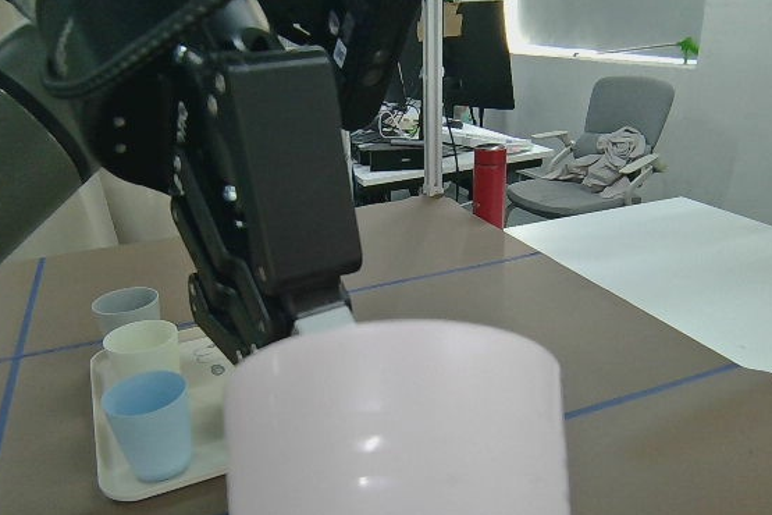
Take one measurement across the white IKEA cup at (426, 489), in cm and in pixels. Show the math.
Physical size ~ 7.8 cm
Opposite edges: (230, 501), (566, 482)
Size in pixels = sqrt((566 - 230)**2 + (501 - 482)**2) = 337 px
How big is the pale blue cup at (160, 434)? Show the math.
Physical size ~ 10.1 cm
Opposite edges: (135, 375), (178, 474)
Size in pixels = sqrt((178 - 135)**2 + (474 - 375)**2) = 108 px
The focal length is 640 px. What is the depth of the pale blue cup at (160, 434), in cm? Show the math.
Distance from the camera = focal length * physical size / size in pixels = 640 * 10.1 / 108 = 59.9 cm
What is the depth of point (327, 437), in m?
0.132
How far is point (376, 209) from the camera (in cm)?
133.2
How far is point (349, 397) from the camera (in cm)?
13.2
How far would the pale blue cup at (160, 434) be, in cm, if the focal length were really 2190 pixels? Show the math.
Distance from the camera = focal length * physical size / size in pixels = 2190 * 10.1 / 108 = 204.8 cm
